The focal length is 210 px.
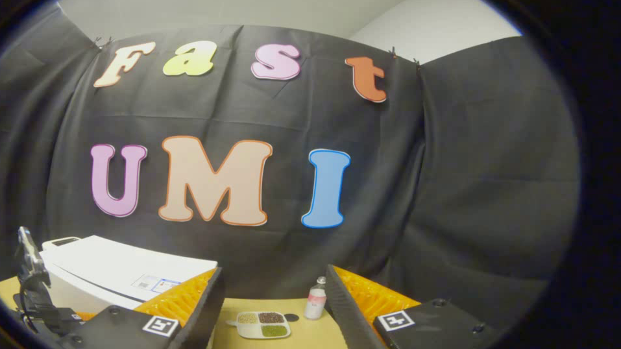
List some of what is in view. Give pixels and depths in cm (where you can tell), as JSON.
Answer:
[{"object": "black cloth wall", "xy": [472, 191]}, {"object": "small bottle", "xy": [315, 299], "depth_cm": 55.9}]

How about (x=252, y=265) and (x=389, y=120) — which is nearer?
(x=252, y=265)

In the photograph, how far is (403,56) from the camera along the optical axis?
92.7cm

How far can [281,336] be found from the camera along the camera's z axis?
43.3cm

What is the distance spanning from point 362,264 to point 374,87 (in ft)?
2.814

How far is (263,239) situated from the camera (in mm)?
665

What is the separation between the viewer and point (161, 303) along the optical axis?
2.71 inches

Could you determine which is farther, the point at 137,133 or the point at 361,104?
the point at 361,104

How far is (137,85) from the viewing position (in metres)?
0.518

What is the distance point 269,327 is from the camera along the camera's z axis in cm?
47.1

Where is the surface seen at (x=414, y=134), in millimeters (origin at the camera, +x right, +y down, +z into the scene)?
(452, -193, 794)

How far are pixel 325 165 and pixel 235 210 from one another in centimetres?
35.7

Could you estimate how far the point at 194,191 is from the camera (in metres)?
0.595

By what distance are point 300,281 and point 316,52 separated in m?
1.067

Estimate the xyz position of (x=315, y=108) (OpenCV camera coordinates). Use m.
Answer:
(0.027, -0.277, 0.729)

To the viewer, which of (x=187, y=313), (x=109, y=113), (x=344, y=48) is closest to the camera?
(x=187, y=313)

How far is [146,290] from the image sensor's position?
8.93 inches

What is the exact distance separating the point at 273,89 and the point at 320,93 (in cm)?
17.7
